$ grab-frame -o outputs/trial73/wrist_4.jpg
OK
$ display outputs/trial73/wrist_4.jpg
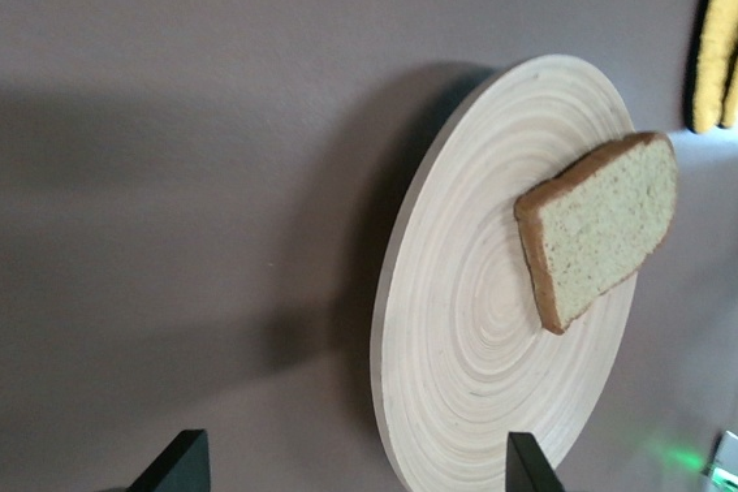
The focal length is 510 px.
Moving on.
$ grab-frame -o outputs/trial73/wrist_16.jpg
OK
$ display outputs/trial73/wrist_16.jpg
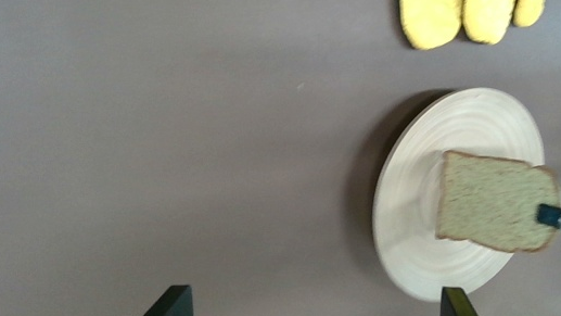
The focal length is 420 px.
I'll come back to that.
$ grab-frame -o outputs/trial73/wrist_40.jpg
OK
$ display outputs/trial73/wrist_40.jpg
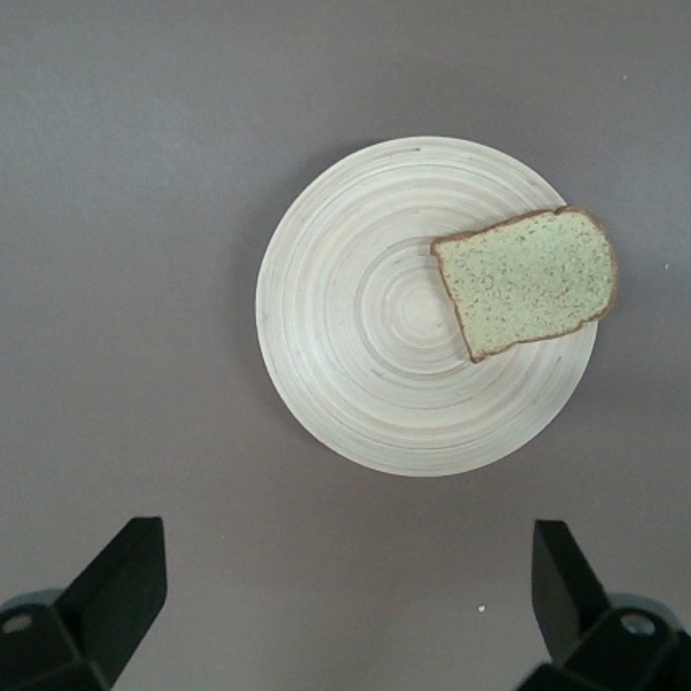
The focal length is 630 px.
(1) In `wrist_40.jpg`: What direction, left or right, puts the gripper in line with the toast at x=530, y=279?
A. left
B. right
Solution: B. right
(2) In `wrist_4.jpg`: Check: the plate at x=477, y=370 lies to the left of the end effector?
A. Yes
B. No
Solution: B. No
